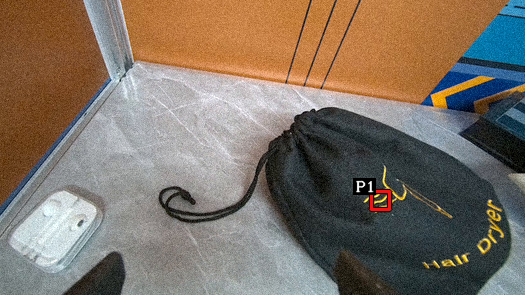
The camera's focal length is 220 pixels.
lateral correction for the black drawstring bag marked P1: 12.1cm right
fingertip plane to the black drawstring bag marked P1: 7.4cm
